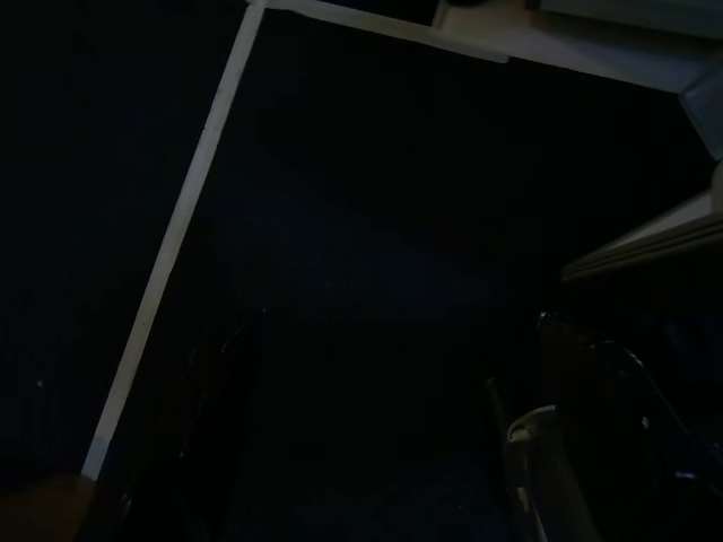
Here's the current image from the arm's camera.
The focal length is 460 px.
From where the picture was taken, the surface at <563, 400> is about 10 cm away.
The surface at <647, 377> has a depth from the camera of 8 cm.
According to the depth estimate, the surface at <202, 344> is 9 cm from the camera.
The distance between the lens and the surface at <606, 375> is 8 cm.
